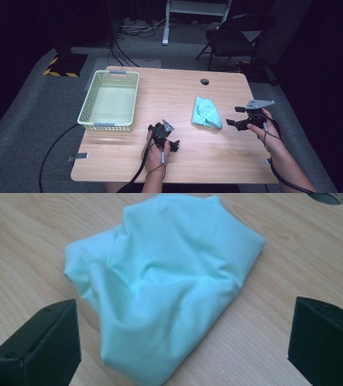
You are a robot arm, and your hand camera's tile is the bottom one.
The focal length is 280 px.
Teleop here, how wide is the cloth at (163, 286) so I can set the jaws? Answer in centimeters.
About 11.5 centimeters
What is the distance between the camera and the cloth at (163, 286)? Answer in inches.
About 7.8 inches
